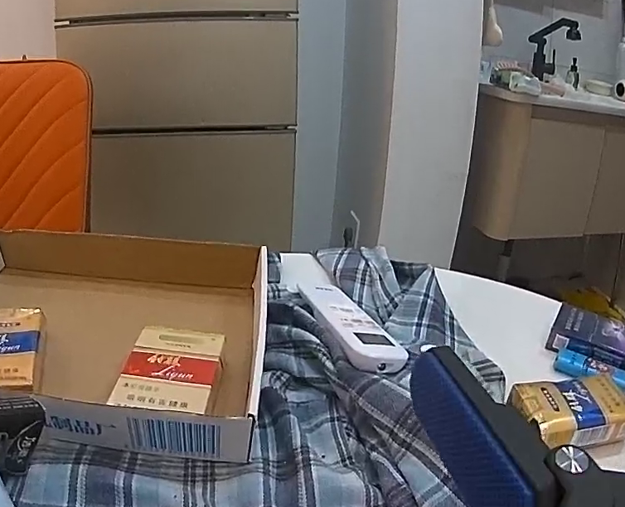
<question>What's the camera depth reading for point <558, 274> (meters)?</question>
<answer>2.09 meters</answer>
<question>Which one's nearer, point <593, 110> or point <554, 51>?</question>
<answer>Point <593, 110></answer>
<question>Could you estimate how far point <431, 73> is from the camera (meters)?</question>
<answer>1.17 meters</answer>
<question>Do you think point <334, 411> or point <466, 156> is closer to the camera?</question>
<answer>Point <334, 411></answer>
<question>Depth of point <603, 205> from the viewer (meters)?</question>
<answer>1.45 meters</answer>
